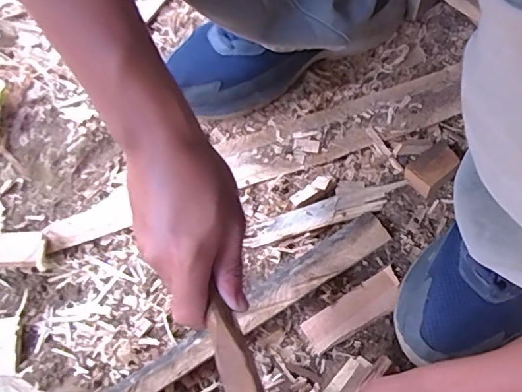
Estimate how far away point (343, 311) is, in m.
0.44
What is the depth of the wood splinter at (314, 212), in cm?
48.3
